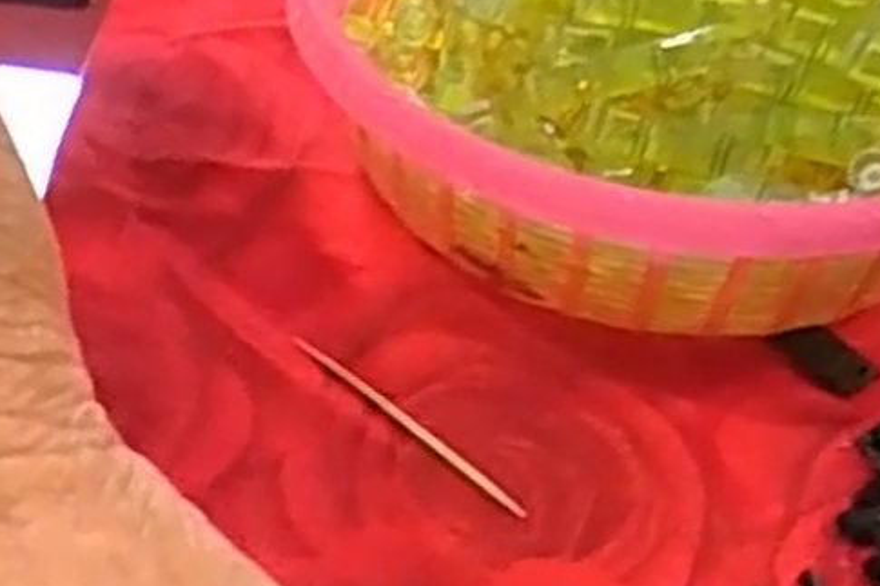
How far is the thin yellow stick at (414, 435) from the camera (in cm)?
28.4
